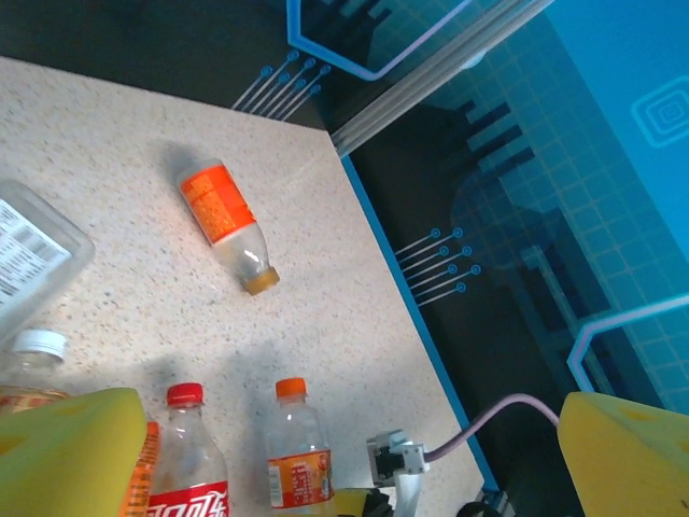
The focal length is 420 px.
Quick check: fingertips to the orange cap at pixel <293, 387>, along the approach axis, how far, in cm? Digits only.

24.1

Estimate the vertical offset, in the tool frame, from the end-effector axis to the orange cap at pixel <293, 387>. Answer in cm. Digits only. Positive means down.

22.7

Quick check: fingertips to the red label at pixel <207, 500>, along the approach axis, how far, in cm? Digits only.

12.3

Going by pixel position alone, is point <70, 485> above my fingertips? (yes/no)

No

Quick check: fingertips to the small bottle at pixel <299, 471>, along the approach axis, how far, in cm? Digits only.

17.1

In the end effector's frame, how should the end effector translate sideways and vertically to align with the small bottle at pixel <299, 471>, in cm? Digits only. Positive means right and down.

[-4.3, 25.8]

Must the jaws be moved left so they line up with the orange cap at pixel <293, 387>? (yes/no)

Yes

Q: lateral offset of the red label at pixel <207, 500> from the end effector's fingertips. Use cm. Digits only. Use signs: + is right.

-10.5

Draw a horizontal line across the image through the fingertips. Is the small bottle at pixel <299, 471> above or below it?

Below

